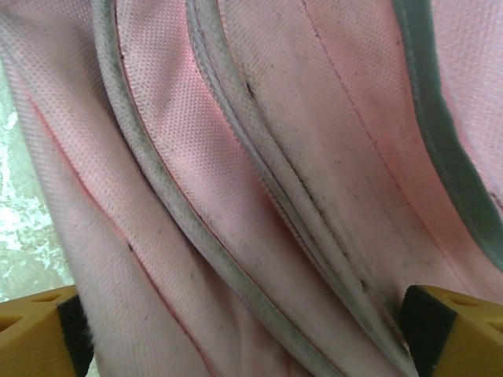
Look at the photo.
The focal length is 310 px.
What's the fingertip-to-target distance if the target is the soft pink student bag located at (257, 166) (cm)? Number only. 4.0
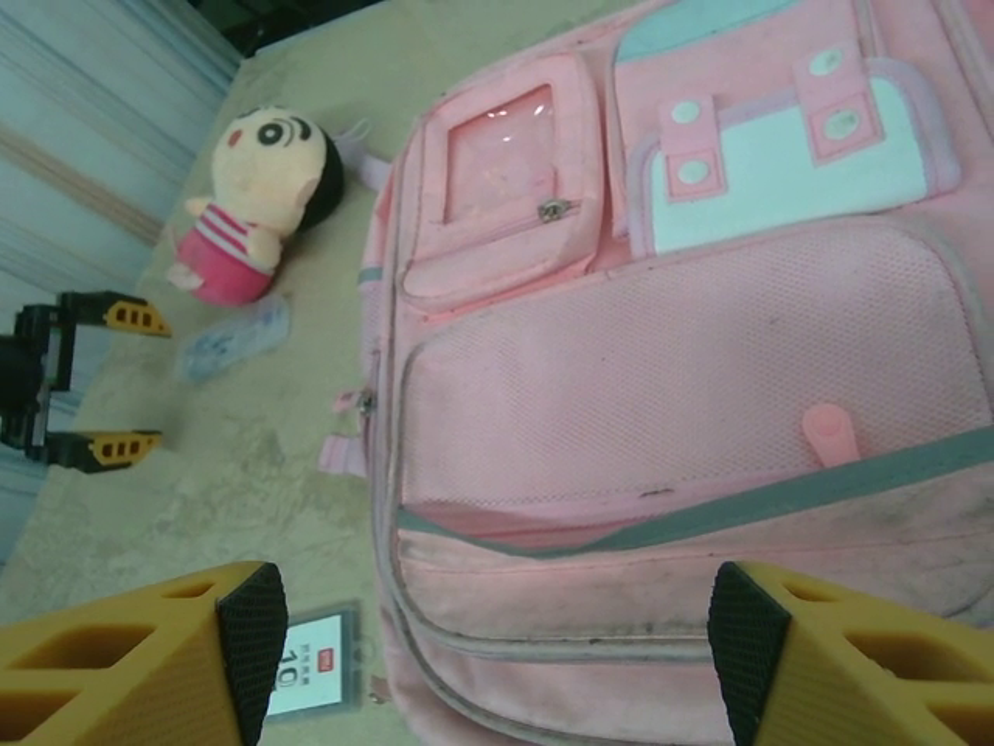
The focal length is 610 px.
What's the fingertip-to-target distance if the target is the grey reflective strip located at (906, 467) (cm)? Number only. 14.1
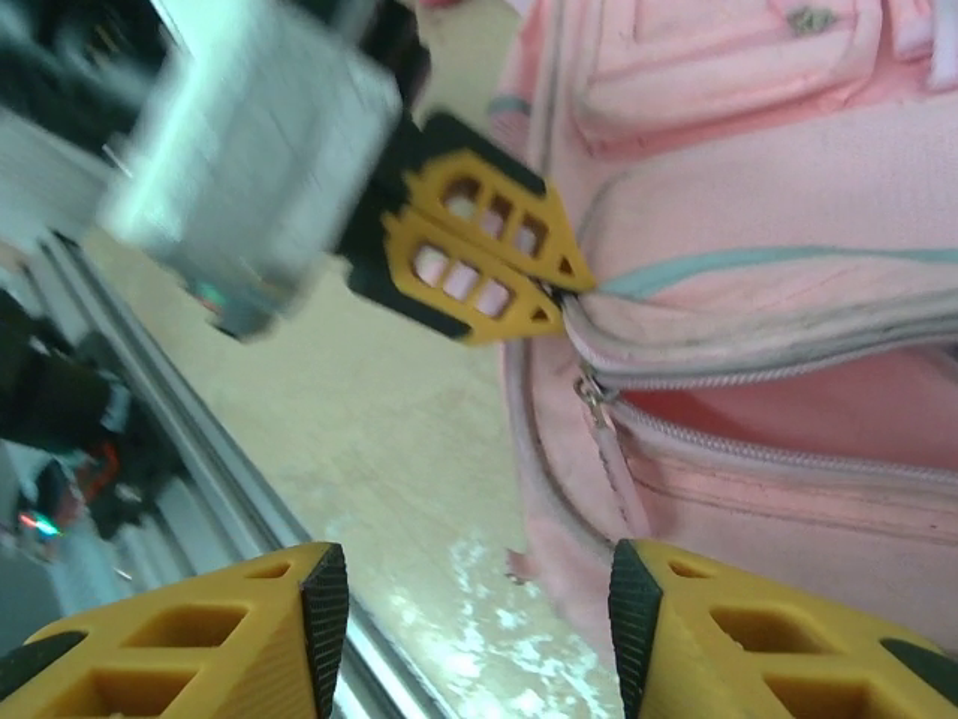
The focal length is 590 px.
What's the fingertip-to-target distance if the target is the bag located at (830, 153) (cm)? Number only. 18.0
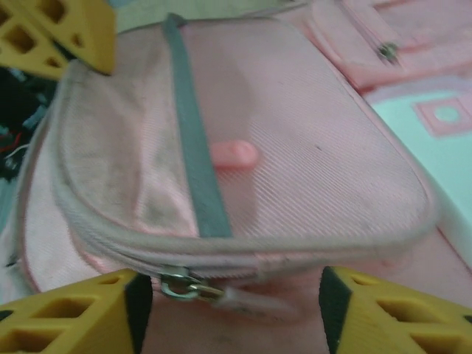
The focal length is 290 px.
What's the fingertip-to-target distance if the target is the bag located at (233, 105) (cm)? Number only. 10.2
